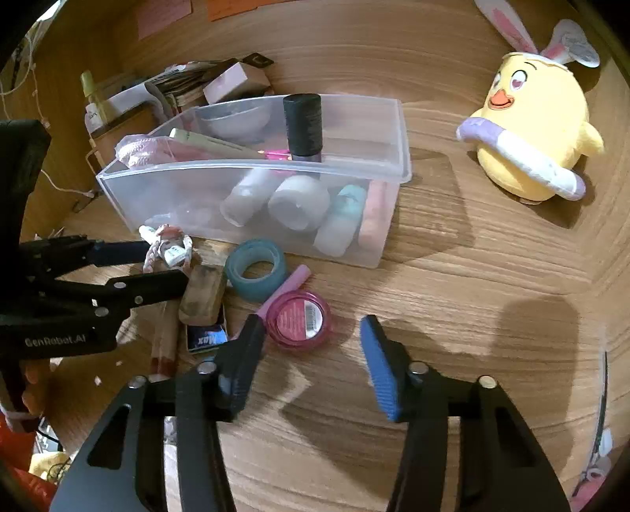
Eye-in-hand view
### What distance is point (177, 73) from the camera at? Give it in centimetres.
21.1 cm

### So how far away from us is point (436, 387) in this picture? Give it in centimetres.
6.2 cm

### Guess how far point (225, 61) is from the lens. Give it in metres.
0.237 m

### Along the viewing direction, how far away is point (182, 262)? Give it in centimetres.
16.5 cm

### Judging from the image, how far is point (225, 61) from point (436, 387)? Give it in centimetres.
39.6 cm

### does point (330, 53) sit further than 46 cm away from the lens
no

